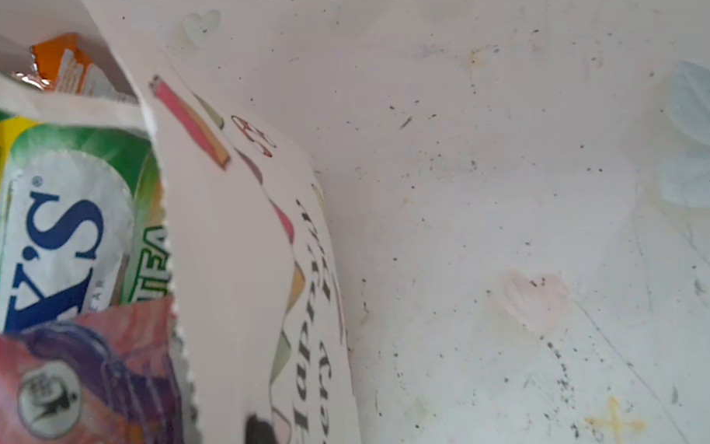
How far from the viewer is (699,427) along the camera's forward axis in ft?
1.032

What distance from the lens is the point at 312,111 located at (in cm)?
37.1

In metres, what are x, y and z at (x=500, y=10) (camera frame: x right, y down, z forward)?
(0.096, -0.137, 0.374)

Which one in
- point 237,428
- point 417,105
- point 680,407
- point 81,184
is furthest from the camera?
point 417,105

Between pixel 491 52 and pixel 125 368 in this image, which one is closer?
pixel 125 368

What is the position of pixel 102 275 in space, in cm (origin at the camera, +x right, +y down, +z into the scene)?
(-6.7, 1.4, 12.9)

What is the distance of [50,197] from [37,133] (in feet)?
0.054

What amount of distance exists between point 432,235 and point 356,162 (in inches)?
2.57

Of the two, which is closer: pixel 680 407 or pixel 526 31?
pixel 680 407

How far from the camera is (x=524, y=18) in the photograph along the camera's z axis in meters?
0.371

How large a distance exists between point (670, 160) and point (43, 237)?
339mm

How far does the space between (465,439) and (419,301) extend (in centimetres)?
7.1

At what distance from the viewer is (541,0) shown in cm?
37.2

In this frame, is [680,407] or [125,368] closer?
[125,368]

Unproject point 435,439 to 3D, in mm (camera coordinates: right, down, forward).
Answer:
(39, 110, 321)

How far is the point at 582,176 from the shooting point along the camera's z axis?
0.345 meters

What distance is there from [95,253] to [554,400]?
0.878ft

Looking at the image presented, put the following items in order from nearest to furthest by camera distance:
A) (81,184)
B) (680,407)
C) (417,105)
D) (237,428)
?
(237,428)
(81,184)
(680,407)
(417,105)

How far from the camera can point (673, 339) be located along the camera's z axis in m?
0.324

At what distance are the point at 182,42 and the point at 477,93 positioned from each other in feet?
0.743

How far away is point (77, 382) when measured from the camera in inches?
3.38

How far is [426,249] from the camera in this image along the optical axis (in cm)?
34.3

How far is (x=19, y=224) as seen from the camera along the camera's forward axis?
0.117 m
